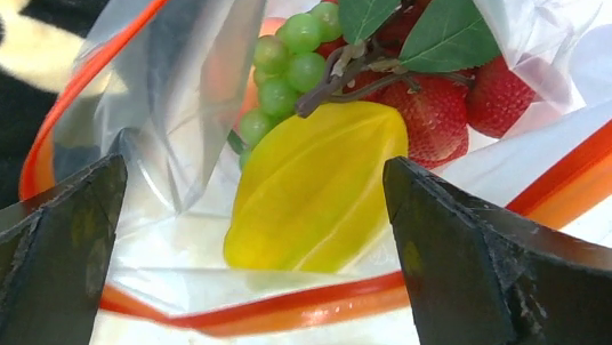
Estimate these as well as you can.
### To center the gripper on the yellow fruit at column 308, row 214, go left or right?
[1] right
[2] left
[1] right

### What's the distance from my viewpoint to the yellow fruit at column 308, row 214?
[1] 0.097 metres
[2] 0.165 metres
[2] 0.165 metres

